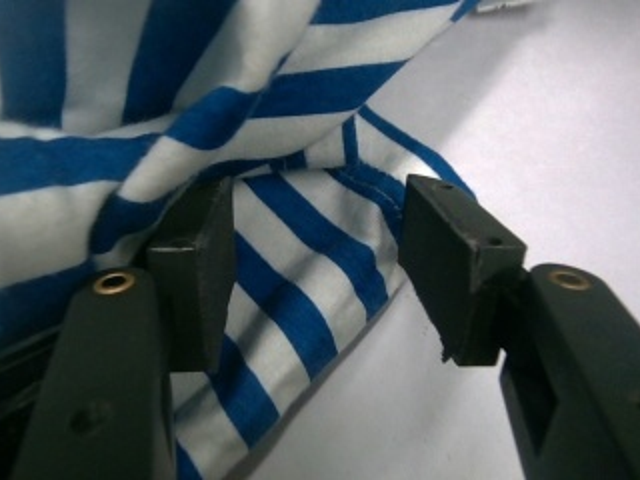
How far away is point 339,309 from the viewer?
3.94 inches

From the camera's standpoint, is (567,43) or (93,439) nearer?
(93,439)

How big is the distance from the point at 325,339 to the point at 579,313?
0.168 ft

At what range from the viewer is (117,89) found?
0.075 m

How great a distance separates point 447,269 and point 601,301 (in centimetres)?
2.4

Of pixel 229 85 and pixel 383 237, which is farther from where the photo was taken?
pixel 383 237

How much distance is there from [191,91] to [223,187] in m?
0.020

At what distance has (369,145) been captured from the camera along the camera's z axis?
109 millimetres

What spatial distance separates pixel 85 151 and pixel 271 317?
51 millimetres

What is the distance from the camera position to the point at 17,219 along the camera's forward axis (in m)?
0.059

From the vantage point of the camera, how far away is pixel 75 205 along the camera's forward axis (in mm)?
64

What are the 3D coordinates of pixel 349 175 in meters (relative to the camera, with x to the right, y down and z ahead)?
(0.007, -0.016, 0.107)

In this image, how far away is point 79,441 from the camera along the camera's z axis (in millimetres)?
43

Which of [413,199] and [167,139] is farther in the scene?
[413,199]

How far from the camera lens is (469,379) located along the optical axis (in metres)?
0.106

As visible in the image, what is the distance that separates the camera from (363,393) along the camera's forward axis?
101 millimetres

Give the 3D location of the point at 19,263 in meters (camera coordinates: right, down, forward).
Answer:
(-0.045, 0.003, 0.062)

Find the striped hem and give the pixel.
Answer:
(313,291)
